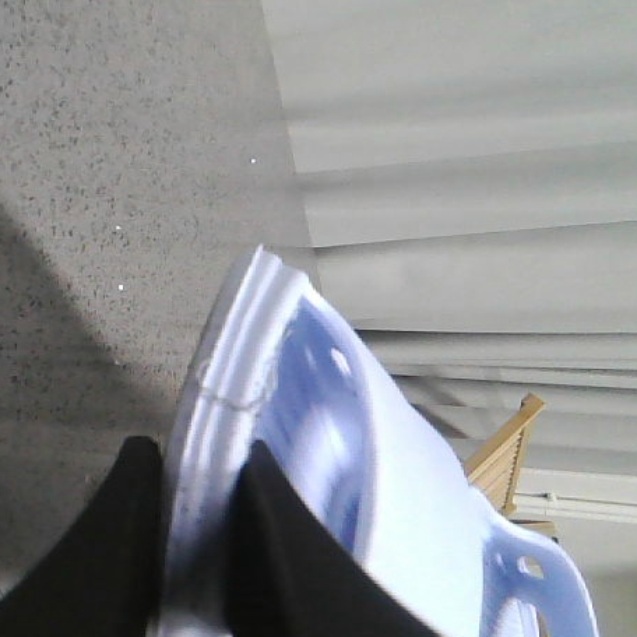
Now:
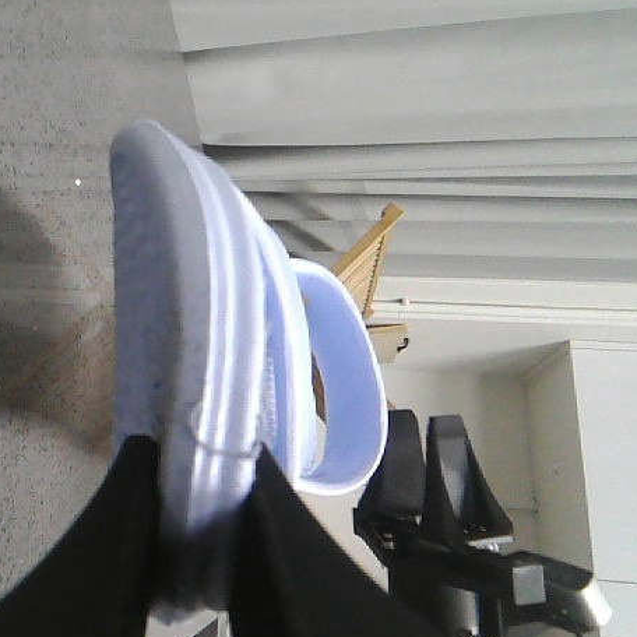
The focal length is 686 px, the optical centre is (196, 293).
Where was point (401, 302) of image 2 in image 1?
[547, 497]
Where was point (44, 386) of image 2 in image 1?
hidden
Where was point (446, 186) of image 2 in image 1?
[590, 377]
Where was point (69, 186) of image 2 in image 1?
hidden
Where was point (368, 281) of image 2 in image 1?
[508, 473]
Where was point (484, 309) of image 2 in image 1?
out of view
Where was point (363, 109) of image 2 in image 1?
[496, 301]
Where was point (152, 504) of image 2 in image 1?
on the gripper
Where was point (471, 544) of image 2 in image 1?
out of view
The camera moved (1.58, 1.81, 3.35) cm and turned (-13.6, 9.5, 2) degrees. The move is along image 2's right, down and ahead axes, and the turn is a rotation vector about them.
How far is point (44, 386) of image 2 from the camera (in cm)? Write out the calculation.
Match in image 1: hidden, so can't triangulate
Estimated depth: about 39.9 cm
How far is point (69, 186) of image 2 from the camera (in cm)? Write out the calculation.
Match in image 1: hidden, so can't triangulate
Estimated depth: about 42.7 cm
